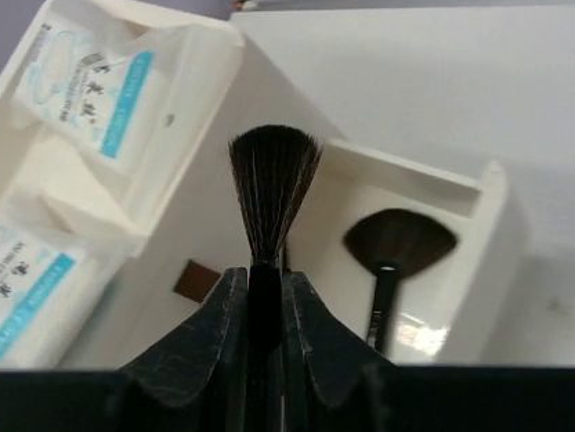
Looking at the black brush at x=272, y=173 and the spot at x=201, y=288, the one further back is the spot at x=201, y=288.
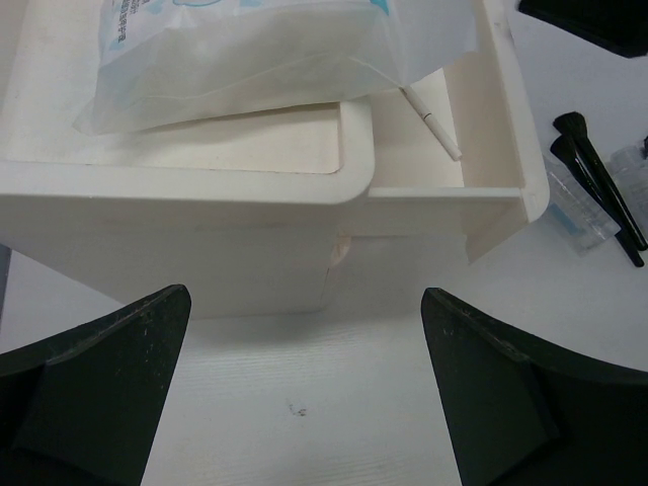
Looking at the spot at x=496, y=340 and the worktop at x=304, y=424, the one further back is the worktop at x=304, y=424.
